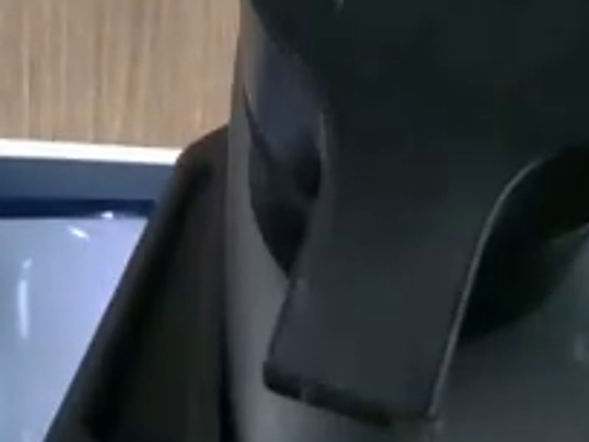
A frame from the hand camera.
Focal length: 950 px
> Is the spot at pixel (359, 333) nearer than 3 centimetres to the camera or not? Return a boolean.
false
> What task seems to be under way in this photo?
The task isn't clear, because dark close-up shapes block most of the view.
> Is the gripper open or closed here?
It can't be told from this view, since no pair of fingers can be clearly made out.
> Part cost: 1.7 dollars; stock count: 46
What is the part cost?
The part cost is 1.7 dollars.
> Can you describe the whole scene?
Large, smooth black shapes fill most of the view, with a broad flat piece in the middle ending in a blunt edge. On the left there is a shiny pale bluish surface with a dark blue band and a white edge, and above it a brown wood-grain surface.
